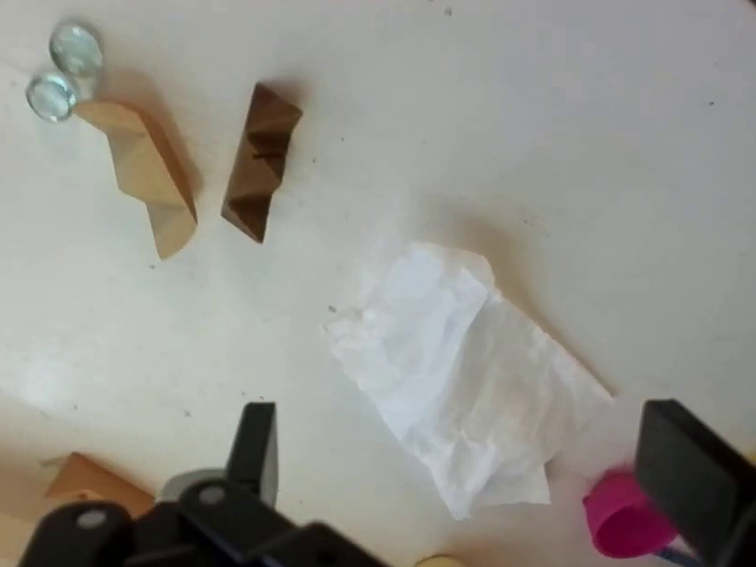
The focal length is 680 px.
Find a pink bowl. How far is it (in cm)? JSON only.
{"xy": [616, 509], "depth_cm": 42.0}
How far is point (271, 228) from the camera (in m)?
0.326
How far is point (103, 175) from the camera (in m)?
0.305
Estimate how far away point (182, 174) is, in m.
0.302
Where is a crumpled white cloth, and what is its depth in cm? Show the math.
Pixel: (478, 385)
Endpoints: (401, 444), (535, 323)
Size in pixels = √((535 − 401)² + (444 − 323)²) = 181 px
Actual size ≈ 9.9 cm
Distance from the camera = focal length × actual size ÷ size in pixels = 680 × 9.9 ÷ 181 = 37.2 cm
